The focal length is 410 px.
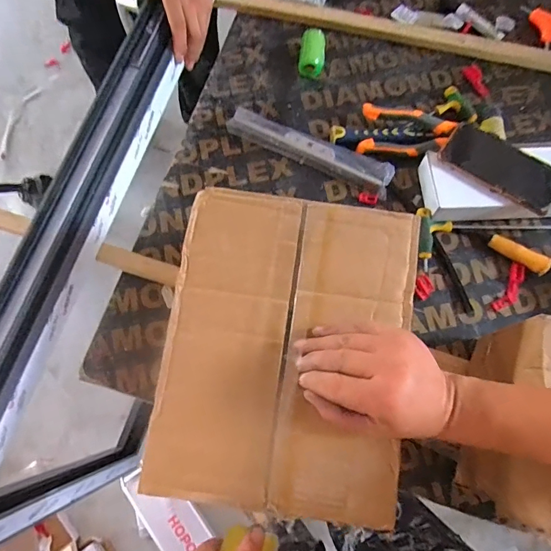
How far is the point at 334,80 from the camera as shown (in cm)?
66.4

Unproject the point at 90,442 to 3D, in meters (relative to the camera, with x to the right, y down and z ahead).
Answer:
(-0.605, 0.545, 1.342)

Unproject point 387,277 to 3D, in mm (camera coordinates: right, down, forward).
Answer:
(107, 2, 394)

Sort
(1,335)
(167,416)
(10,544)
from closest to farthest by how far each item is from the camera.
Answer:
(167,416) → (1,335) → (10,544)

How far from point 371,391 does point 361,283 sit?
0.12 metres

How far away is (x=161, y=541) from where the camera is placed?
1.20m

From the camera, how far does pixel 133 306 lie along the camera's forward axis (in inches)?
22.08

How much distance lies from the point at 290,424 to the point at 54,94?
70.02 inches

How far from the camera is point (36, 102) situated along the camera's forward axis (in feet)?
5.39

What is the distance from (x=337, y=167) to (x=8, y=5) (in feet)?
6.30

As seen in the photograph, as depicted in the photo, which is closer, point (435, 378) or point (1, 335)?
point (435, 378)

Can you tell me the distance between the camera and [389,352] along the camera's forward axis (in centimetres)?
32.4

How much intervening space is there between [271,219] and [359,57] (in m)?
0.43

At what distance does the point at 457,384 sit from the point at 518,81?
1.871 feet

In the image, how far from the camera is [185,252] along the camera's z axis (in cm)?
40.2

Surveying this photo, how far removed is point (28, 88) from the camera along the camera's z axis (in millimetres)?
1653

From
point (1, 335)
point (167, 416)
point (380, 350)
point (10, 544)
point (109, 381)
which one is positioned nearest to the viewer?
point (380, 350)

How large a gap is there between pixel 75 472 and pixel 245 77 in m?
0.67

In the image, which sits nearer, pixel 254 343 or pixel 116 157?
pixel 254 343

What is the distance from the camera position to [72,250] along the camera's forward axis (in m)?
0.53

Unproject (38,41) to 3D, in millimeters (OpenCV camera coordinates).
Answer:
(-982, -968, 1698)

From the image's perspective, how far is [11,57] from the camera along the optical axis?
5.507 ft

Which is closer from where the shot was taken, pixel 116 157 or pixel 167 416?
pixel 167 416
